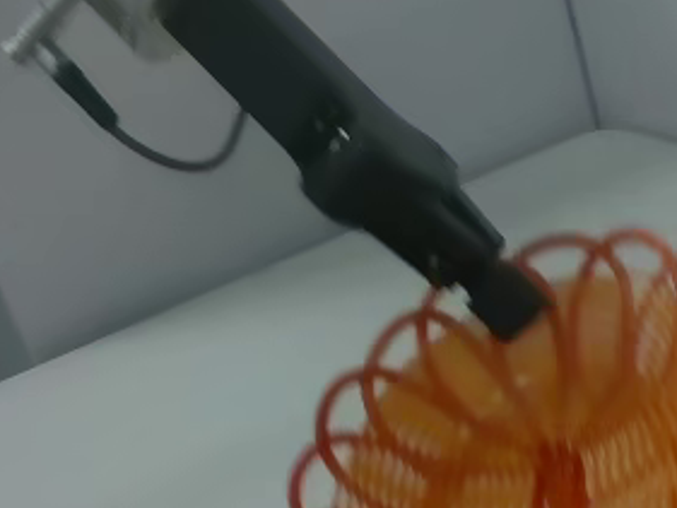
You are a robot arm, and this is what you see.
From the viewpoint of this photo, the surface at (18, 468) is 82.0 centimeters away.
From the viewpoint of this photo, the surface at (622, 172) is 94.7 centimeters away.
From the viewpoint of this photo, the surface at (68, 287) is 97.3 centimeters away.
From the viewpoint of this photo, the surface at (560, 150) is 103.2 centimeters away.
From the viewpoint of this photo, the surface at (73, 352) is 99.0 centimeters away.
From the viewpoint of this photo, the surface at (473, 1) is 101.2 centimeters away.
